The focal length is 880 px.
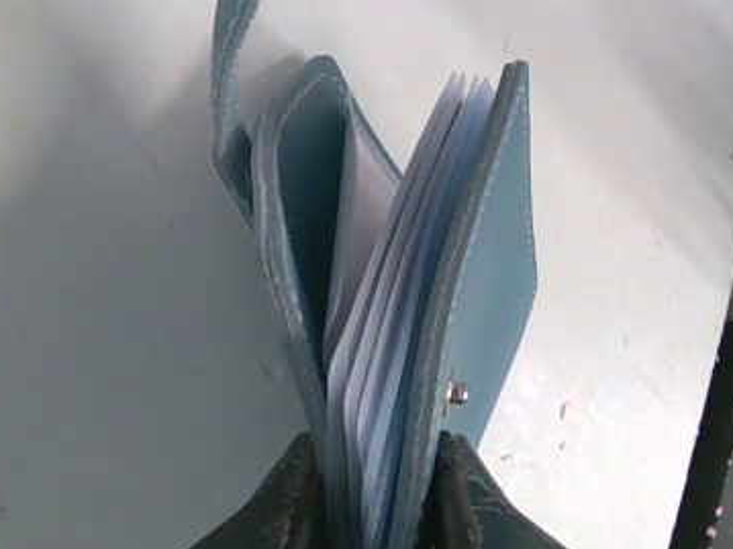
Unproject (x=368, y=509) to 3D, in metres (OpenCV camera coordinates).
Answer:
(0.000, 0.030, 0.111)

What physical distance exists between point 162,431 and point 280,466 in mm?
44

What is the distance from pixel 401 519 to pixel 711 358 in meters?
0.190

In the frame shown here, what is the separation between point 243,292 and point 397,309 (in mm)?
61

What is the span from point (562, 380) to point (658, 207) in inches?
2.96

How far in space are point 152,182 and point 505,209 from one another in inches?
2.70

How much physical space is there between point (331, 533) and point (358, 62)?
0.412 feet

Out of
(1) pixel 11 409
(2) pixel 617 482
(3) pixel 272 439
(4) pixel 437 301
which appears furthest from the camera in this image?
(2) pixel 617 482

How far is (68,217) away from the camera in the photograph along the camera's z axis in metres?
0.158

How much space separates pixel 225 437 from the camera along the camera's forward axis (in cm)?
16.7

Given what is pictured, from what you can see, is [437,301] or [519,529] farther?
[437,301]

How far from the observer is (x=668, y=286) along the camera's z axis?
266 mm

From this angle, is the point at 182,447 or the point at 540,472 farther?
the point at 540,472

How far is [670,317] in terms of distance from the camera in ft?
0.862

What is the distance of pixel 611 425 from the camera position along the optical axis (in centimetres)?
23.6

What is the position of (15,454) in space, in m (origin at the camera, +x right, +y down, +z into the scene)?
(-0.058, 0.030, 0.144)

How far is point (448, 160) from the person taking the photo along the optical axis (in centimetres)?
13.9

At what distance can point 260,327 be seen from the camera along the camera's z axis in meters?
0.177

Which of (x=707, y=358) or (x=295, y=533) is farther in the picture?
(x=707, y=358)

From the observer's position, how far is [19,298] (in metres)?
0.150

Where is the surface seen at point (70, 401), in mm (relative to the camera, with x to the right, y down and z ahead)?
(-51, 22, 151)

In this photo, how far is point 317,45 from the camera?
0.659 feet

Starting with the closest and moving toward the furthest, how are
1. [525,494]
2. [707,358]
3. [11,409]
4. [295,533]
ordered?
[295,533], [11,409], [525,494], [707,358]
